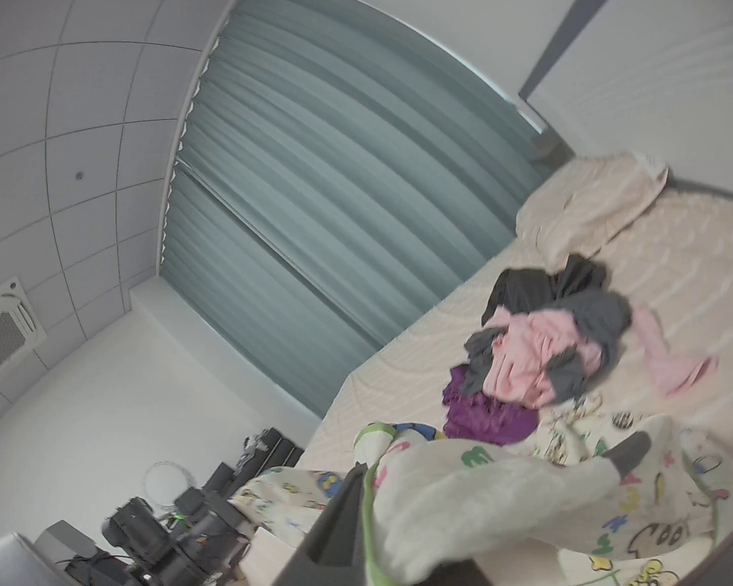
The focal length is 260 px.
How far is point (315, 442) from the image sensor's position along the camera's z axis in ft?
4.39

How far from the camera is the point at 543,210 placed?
2.711 feet

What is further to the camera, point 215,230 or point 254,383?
point 254,383

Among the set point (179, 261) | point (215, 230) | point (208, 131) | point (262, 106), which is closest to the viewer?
point (262, 106)

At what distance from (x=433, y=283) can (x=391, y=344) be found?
1.601 ft

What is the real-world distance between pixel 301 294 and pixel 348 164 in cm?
107.1

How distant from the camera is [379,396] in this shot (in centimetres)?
109.8

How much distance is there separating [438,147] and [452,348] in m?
1.14

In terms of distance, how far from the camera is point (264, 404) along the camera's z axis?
2694 mm

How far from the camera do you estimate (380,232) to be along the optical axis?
1.69 m

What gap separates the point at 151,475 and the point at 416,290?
3.10m

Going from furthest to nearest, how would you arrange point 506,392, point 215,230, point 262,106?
point 215,230 → point 262,106 → point 506,392

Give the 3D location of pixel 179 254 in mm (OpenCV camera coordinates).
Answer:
(-2082, -482, 2574)

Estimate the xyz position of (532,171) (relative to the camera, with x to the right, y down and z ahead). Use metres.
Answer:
(0.933, -0.721, 1.296)

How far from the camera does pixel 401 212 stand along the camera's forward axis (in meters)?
1.59

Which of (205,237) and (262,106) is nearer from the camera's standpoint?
(262,106)

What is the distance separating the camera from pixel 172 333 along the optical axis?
2590mm

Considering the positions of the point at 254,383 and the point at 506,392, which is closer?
the point at 506,392

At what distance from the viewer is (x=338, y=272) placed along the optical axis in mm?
1925

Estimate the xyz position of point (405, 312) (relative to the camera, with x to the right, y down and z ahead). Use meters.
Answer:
(0.283, 0.136, 1.870)

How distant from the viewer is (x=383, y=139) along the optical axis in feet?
4.73

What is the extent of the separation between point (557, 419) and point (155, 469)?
129.40 inches

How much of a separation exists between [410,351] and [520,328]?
800 millimetres
